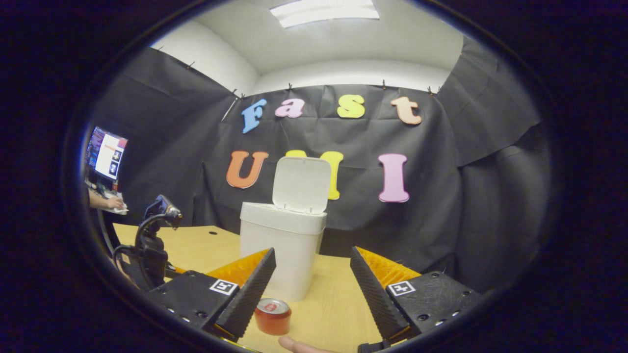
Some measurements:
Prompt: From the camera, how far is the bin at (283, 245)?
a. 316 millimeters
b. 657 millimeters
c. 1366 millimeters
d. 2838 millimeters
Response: a.

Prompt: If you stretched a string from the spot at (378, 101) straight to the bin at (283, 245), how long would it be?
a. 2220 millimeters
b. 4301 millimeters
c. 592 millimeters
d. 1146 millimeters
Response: d.

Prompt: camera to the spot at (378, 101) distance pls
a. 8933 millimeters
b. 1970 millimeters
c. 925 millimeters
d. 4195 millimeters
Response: c.

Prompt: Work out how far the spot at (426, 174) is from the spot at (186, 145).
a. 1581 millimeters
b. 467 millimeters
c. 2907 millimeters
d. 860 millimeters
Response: a.

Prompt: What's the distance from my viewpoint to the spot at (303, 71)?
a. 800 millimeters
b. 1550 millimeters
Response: b.

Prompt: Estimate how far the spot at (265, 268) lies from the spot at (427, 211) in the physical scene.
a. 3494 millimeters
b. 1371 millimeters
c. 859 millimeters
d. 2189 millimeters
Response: c.

